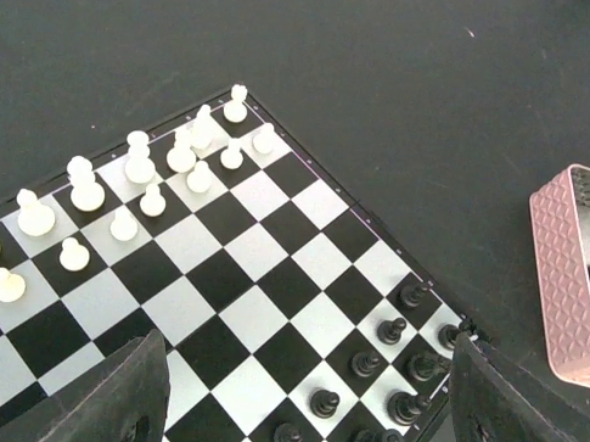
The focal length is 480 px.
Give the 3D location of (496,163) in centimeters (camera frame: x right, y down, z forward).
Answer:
(19.0, -5.4, 44.1)

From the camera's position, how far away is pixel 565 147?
0.477 m

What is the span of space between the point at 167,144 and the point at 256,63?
0.132 meters

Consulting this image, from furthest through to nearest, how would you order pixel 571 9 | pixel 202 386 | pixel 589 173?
1. pixel 571 9
2. pixel 589 173
3. pixel 202 386

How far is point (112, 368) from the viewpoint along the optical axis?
7.9cm

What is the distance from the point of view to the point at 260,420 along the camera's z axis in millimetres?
271

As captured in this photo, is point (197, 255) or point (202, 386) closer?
point (202, 386)

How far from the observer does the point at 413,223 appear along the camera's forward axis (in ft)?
1.258

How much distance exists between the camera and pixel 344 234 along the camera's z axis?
34.3cm

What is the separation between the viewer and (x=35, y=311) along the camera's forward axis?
27.0cm

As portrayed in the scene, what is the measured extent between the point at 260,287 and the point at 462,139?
0.257m

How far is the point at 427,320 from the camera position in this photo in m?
0.326

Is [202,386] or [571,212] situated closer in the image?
[202,386]

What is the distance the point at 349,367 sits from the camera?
11.70 inches

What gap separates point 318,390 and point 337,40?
0.337 meters

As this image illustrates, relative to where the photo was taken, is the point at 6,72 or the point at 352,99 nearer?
the point at 6,72

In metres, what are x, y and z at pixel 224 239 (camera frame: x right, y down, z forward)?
(-0.046, 0.012, 0.318)

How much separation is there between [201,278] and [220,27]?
256mm

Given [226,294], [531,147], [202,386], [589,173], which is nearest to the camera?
[202,386]

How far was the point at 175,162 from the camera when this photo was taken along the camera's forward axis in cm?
32.9

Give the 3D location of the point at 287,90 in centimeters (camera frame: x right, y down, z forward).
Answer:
(-0.6, -11.6, 42.0)

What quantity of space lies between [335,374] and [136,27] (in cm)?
33.2

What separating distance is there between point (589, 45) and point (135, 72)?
56.0 cm
